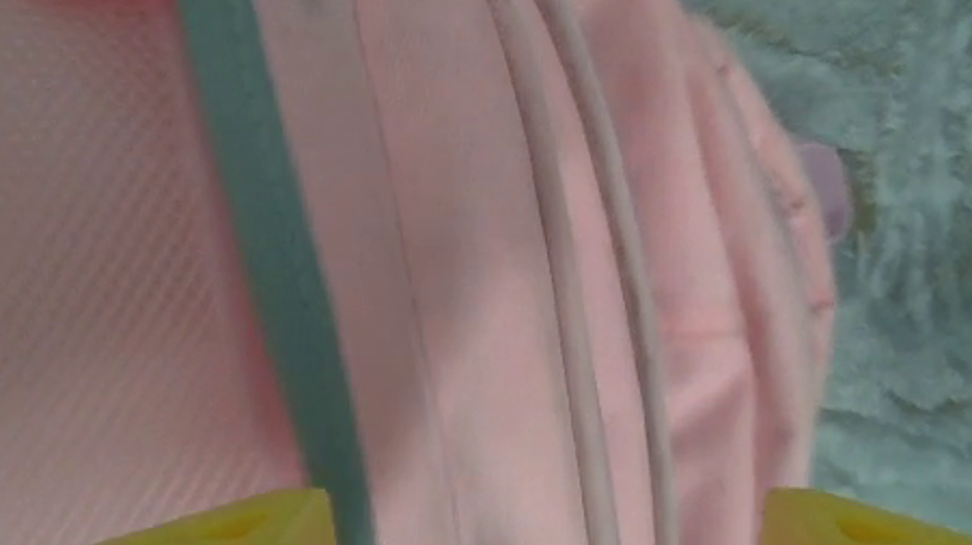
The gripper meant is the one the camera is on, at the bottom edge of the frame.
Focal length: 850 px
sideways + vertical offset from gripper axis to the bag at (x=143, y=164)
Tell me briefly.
It's 2.1 in to the left and 1.2 in up.
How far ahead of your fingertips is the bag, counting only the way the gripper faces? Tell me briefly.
About 1.3 in.
